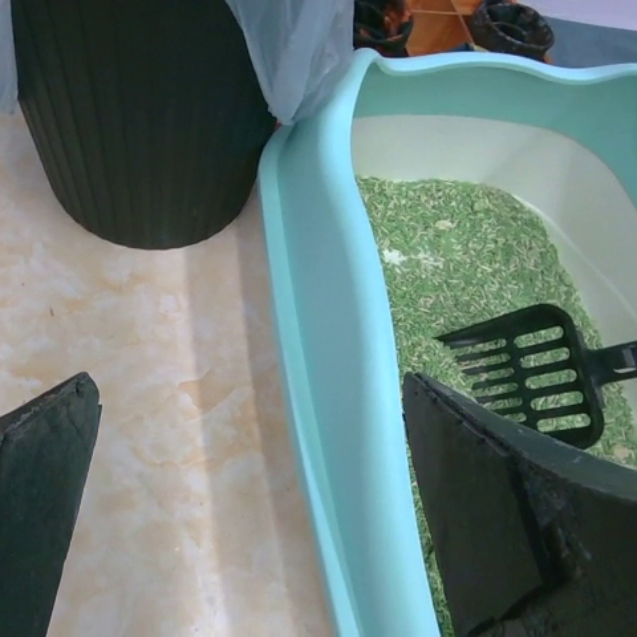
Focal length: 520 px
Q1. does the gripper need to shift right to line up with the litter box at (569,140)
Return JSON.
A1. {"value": true}

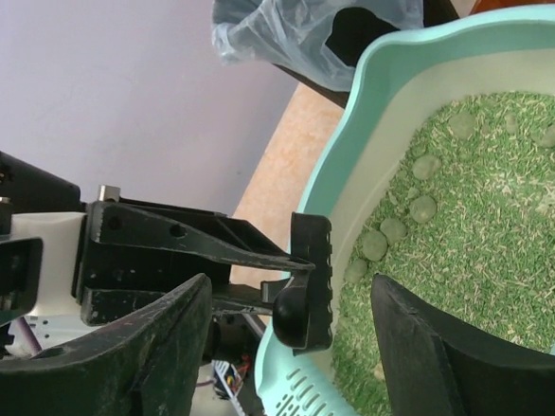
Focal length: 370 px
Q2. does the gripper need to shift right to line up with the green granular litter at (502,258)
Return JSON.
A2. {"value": true}

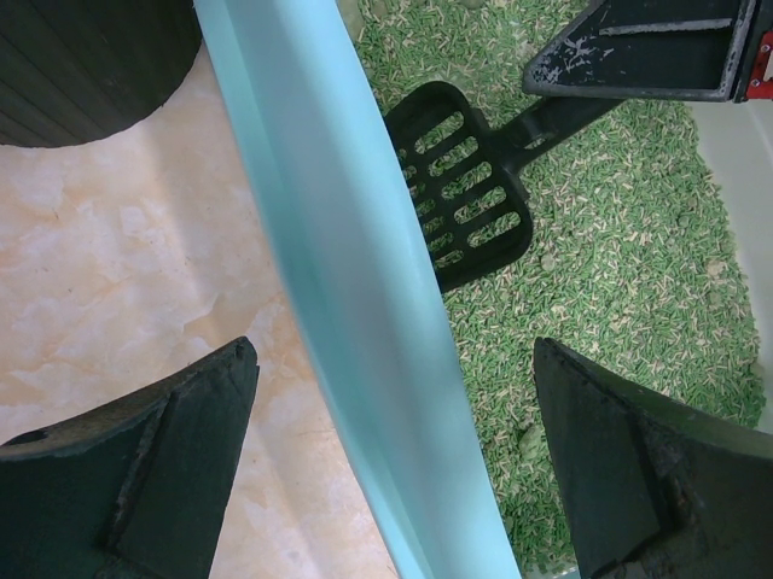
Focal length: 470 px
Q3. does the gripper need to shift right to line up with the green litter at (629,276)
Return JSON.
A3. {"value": true}

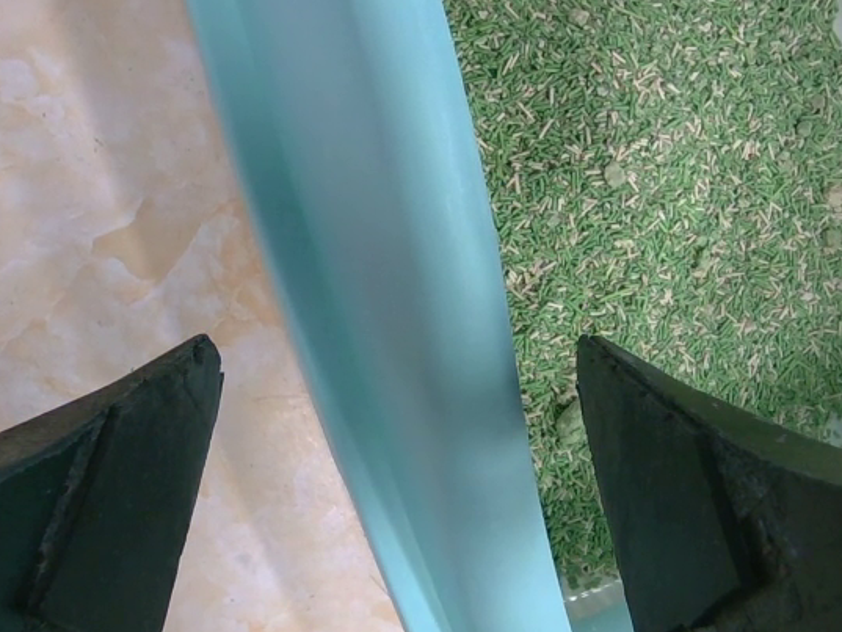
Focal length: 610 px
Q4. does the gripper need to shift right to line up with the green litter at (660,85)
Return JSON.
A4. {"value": true}

